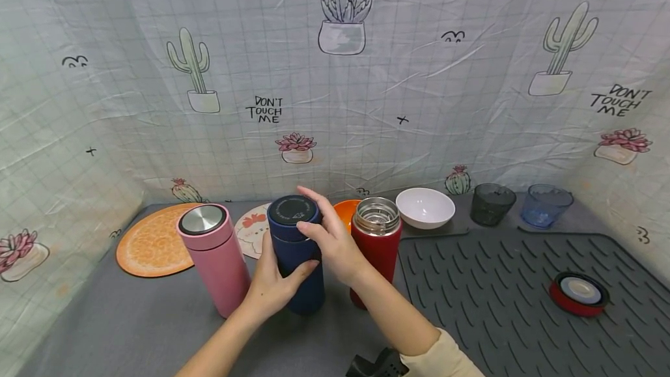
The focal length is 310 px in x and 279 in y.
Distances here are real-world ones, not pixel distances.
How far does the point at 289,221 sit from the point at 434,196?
382 millimetres

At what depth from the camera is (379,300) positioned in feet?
1.148

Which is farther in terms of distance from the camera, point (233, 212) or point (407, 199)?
point (233, 212)

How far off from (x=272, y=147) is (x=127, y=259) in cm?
37.6

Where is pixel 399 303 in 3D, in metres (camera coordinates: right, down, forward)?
(0.070, 0.141, 0.350)

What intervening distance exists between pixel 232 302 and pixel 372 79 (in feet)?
1.543

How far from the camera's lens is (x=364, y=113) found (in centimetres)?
58.8

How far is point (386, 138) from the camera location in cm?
63.1

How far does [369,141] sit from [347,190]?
0.495ft

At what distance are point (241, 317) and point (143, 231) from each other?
40.8 cm

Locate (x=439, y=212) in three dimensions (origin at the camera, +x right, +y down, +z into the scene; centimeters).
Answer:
(21.6, 5.4, 65.2)

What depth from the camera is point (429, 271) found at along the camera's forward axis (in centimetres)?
55.6

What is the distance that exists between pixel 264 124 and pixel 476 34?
0.406 metres

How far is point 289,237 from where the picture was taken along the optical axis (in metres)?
0.373

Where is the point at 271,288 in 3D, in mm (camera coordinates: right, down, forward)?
(-79, 138, 385)

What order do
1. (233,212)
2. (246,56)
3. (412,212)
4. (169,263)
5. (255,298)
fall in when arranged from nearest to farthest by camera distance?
(255,298), (246,56), (169,263), (412,212), (233,212)

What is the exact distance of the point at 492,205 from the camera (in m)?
0.625

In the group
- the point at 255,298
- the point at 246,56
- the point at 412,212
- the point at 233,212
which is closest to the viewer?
the point at 255,298

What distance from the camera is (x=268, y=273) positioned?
15.53 inches

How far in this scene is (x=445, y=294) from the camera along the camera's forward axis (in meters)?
0.518

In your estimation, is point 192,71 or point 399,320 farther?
point 192,71

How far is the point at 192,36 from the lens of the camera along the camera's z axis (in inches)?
18.78
